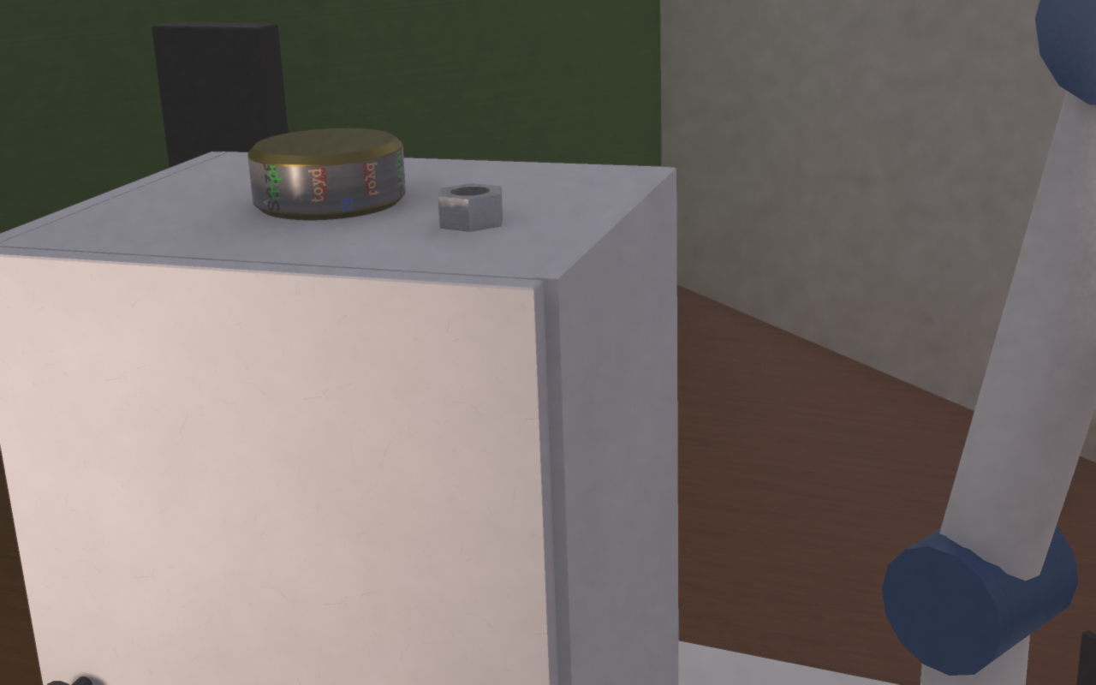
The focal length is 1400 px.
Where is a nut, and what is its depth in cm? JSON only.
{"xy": [470, 207], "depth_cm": 71.1}
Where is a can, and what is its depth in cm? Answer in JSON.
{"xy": [327, 174], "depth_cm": 73.7}
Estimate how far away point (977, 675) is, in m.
0.976
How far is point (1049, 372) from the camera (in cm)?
87.3
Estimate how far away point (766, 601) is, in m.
2.954
